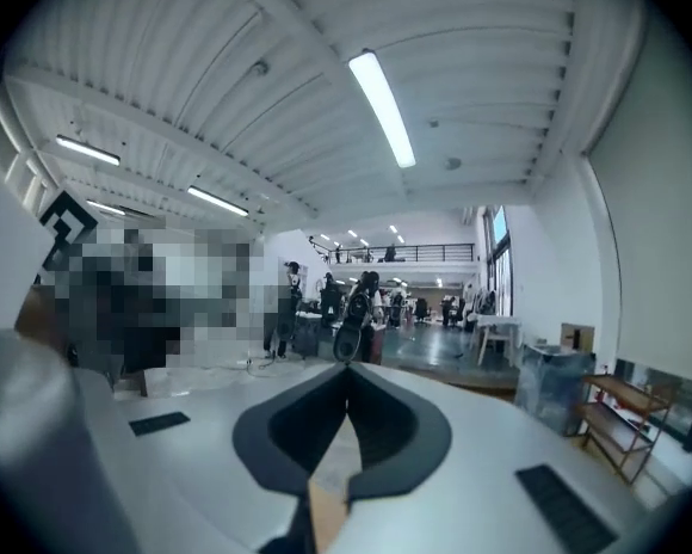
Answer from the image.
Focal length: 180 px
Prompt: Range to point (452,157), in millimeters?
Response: 1733 millimeters.

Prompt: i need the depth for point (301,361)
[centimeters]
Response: 282.4 centimeters.

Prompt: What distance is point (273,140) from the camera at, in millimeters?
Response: 1742 millimeters.

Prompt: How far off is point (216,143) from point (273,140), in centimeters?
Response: 79.0 centimeters.

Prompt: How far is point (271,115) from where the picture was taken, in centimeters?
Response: 138.8 centimeters.

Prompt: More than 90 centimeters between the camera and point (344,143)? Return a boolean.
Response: True

